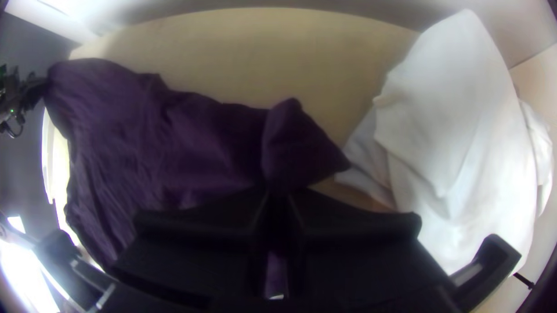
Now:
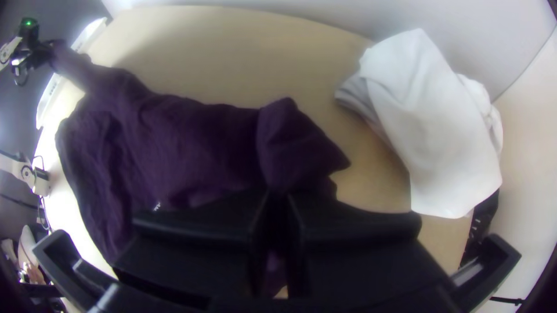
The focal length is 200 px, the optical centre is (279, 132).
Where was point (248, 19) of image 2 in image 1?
[181, 36]
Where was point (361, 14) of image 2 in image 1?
out of view
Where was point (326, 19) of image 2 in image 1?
out of view
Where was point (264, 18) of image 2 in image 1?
[203, 24]
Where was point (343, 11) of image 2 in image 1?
out of view
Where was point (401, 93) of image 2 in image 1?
[442, 185]
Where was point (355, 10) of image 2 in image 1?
out of view
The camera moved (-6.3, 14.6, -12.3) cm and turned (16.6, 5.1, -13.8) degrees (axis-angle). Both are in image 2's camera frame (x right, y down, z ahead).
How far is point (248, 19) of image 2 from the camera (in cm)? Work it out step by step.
Match in image 1: (181, 36)
Lens distortion: too large to triangulate
Estimated depth ≈ 37.6 cm
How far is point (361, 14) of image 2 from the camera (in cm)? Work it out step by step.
Match in image 1: out of view, so can't triangulate
Estimated depth ≈ 43.4 cm
